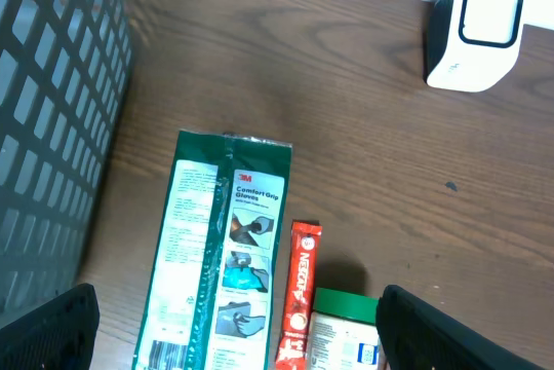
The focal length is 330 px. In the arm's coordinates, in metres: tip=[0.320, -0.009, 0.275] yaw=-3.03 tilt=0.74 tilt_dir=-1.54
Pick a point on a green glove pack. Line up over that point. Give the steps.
Green glove pack: at (206, 320)
Going straight down, the gripper lands at: (213, 287)
Offset right in the picture ≈ -0.006 m
Offset up in the picture ≈ -0.033 m
Picture right, in the arm's axes = (cos(yaw), sin(yaw)) = (cos(-3.03), sin(-3.03)) = (-0.994, -0.111)
Picture up, in the arm's axes = (-sin(yaw), cos(yaw)) = (0.111, -0.994)
Move = offset right · picture right + offset up · picture up = -0.006 · (-0.994, -0.111) + (-0.033) · (0.111, -0.994) = (0.002, 0.033) m
Target = tip + move = (0.320, -0.009) + (0.002, 0.033) = (0.322, 0.024) m
Distance to move = √(0.002² + 0.033²) = 0.033 m
Lined up before the move (within 0.02 m)? 0.033 ≥ 0.02, so no
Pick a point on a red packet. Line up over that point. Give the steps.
Red packet: at (307, 231)
Going straight down, the gripper lands at: (213, 287)
Offset right in the picture ≈ 0.105 m
Offset up in the picture ≈ 0.062 m
Picture right, in the arm's axes = (cos(yaw), sin(yaw)) = (cos(-3.03), sin(-3.03)) = (-0.994, -0.111)
Picture up, in the arm's axes = (-sin(yaw), cos(yaw)) = (0.111, -0.994)
Move = offset right · picture right + offset up · picture up = 0.105 · (-0.994, -0.111) + 0.062 · (0.111, -0.994) = (-0.097, -0.073) m
Target = tip + move = (0.320, -0.009) + (-0.097, -0.073) = (0.223, -0.082) m
Distance to move = √((-0.097)² + (-0.073)²) = 0.121 m
Lined up before the move (within 0.02 m)? 0.121 ≥ 0.02, so no
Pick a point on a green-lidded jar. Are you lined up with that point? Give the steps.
Green-lidded jar: at (343, 335)
Going straight down, the gripper lands at: (213, 287)
Offset right in the picture ≈ 0.117 m
Offset up in the picture ≈ -0.040 m
Picture right, in the arm's axes = (cos(yaw), sin(yaw)) = (cos(-3.03), sin(-3.03)) = (-0.994, -0.111)
Picture up, in the arm's axes = (-sin(yaw), cos(yaw)) = (0.111, -0.994)
Move = offset right · picture right + offset up · picture up = 0.117 · (-0.994, -0.111) + (-0.040) · (0.111, -0.994) = (-0.121, 0.027) m
Target = tip + move = (0.320, -0.009) + (-0.121, 0.027) = (0.199, 0.018) m
Distance to move = √((-0.121)² + 0.027²) = 0.124 m
Lined up (within 0.02 m)? 0.124 ≥ 0.02, so no
